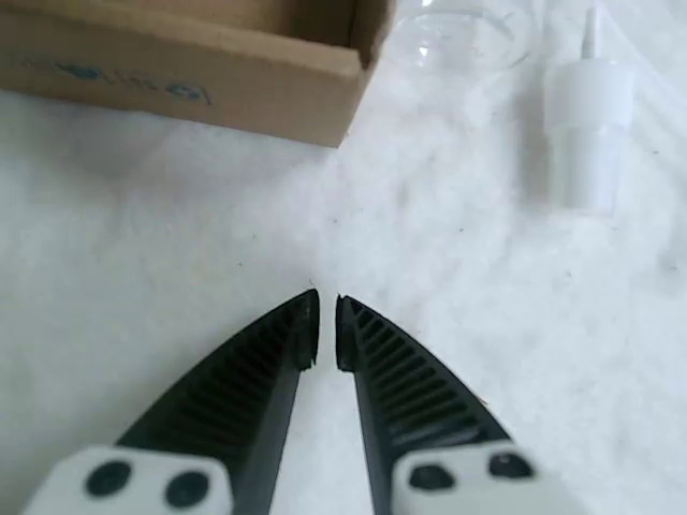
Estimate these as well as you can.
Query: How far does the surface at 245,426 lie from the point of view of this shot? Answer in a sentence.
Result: It's about 3.5 inches away.
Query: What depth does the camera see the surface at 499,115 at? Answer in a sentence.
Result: The surface at 499,115 sits about 6.0 inches away.
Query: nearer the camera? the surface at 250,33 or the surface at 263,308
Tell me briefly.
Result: Should be the surface at 250,33.
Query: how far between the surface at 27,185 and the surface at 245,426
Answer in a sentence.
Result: I get 4.0 inches.
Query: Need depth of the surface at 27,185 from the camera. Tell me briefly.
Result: 5.4 inches.
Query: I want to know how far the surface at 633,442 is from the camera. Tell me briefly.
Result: Roughly 6.0 inches.
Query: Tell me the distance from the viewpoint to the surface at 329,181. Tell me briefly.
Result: About 5.7 inches from the camera.
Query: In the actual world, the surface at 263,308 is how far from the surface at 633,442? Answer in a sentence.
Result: It's about 4.8 inches.
